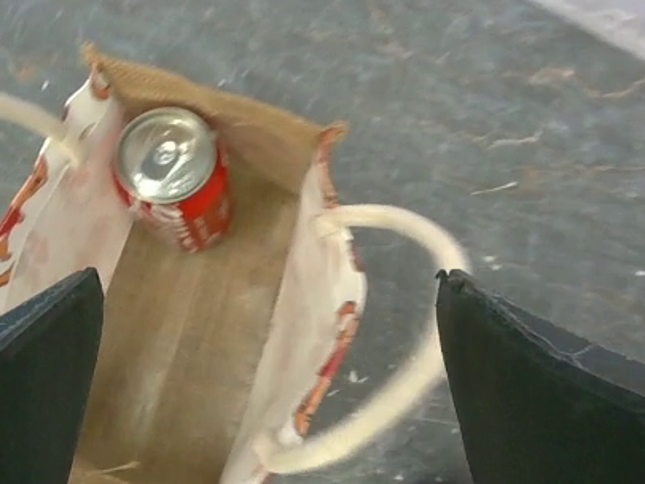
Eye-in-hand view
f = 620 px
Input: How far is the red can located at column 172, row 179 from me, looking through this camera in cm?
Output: 32.3 cm
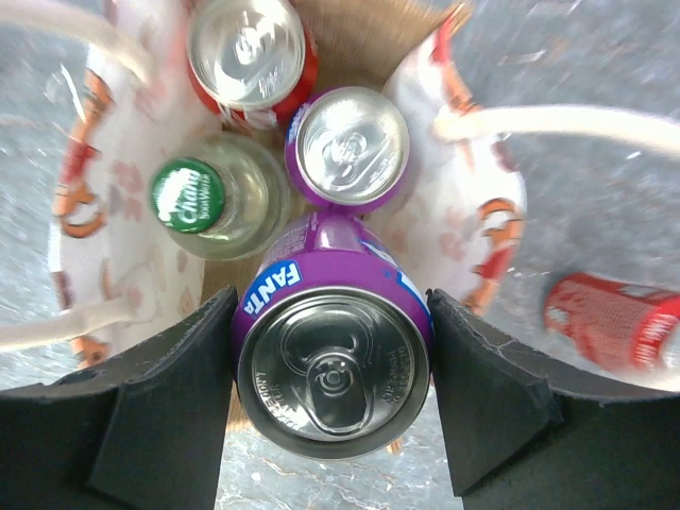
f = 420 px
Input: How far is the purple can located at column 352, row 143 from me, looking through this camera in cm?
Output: 19.8 cm
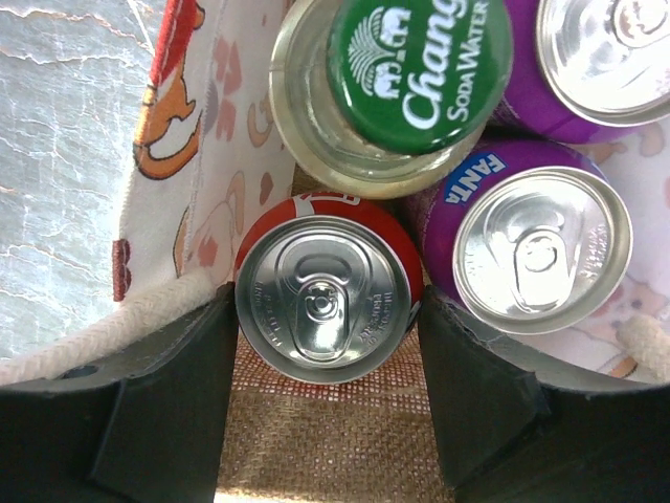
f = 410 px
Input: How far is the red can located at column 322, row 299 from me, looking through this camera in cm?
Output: 12.3 cm
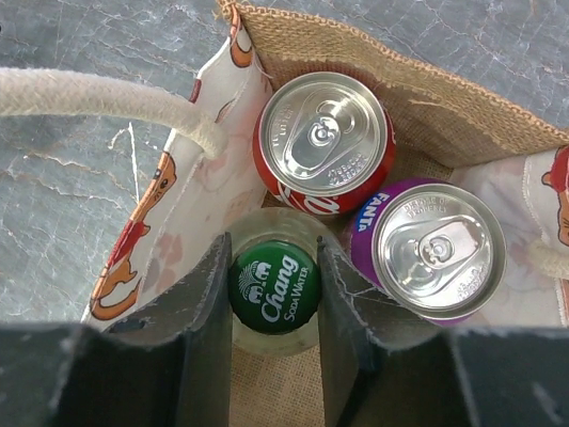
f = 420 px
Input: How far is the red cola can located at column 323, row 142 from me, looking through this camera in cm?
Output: 17.4 cm
